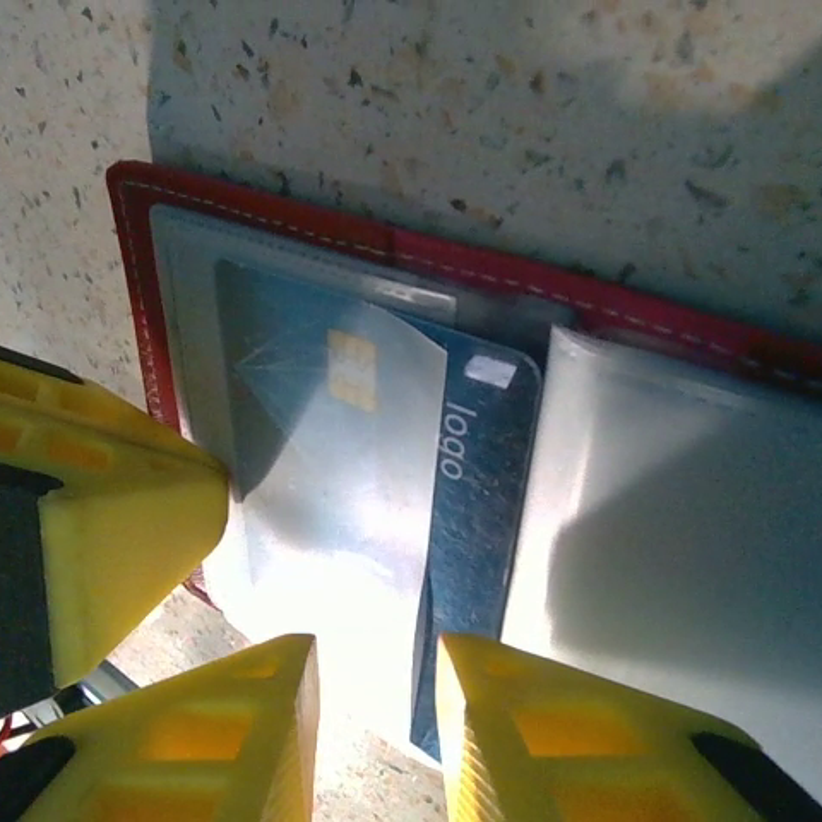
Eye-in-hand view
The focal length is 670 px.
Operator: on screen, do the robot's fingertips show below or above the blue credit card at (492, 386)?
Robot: Below.
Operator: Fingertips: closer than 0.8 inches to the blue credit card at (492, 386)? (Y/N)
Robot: N.
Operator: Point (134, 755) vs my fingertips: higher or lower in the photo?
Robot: Lower.
